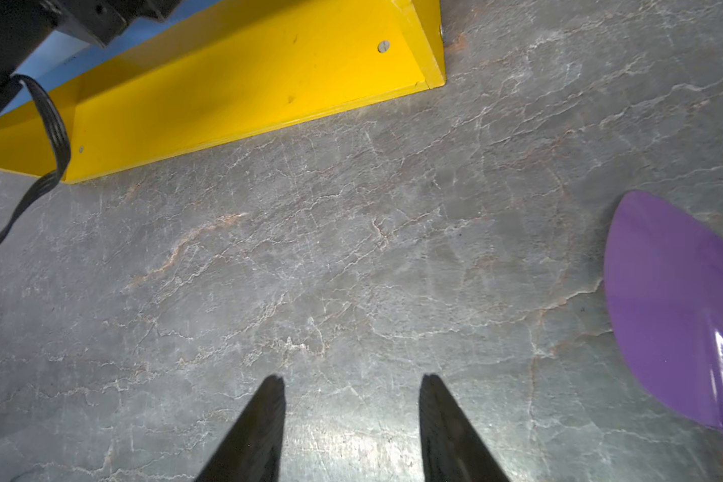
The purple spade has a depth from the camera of fifteen centimetres.
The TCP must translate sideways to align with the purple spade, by sixteen centimetres to the right.
